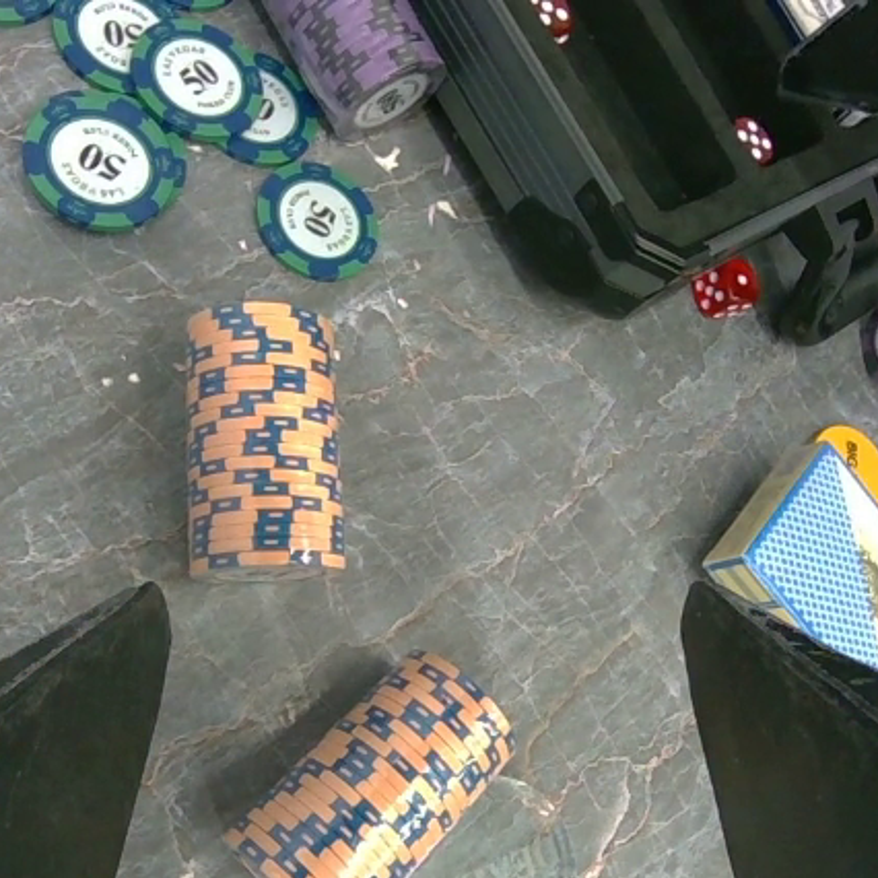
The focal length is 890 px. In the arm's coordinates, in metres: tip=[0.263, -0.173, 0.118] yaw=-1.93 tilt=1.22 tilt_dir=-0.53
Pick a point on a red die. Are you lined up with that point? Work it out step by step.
Red die: pixel (716, 299)
Where the gripper would land if it went straight down: (261, 672)
Error right in the picture ≈ 0.167 m
Error up in the picture ≈ 0.147 m
Picture right, in the arm's axes = (cos(yaw), sin(yaw)) = (cos(-1.93), sin(-1.93)) = (-0.352, -0.936)
Picture up, in the arm's axes = (-sin(yaw), cos(yaw)) = (0.936, -0.352)
Move = error right × picture right + error up × picture up = 0.167 × (-0.352, -0.936) + 0.147 × (0.936, -0.352) = (0.079, -0.208) m
Target = tip + move = (0.263, -0.173) + (0.079, -0.208) = (0.342, -0.381) m
Length of the move = √(0.079² + (-0.208)²) = 0.222 m
Lined up (within 0.02 m)? 0.222 ≥ 0.02, so no
